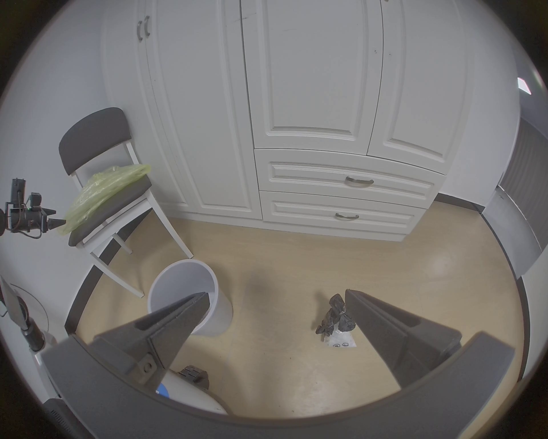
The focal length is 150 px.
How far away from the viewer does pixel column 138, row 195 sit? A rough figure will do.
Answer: 38 centimeters
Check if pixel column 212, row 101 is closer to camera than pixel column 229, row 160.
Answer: yes
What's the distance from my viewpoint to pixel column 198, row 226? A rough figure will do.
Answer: 87 centimeters
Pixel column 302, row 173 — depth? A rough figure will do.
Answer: 53 centimeters
